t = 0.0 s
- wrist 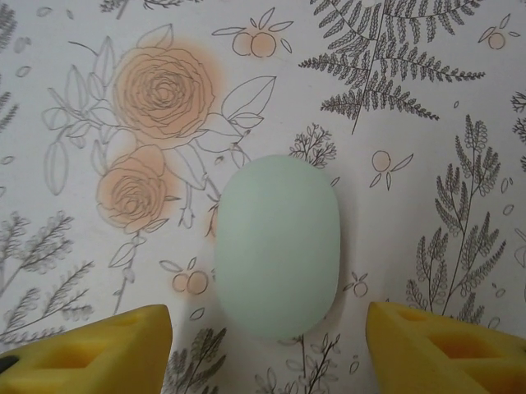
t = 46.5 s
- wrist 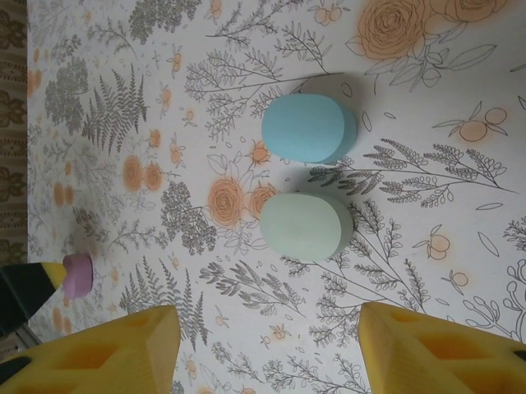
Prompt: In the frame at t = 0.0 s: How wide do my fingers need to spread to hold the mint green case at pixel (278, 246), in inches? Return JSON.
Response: {"value_in": 2}

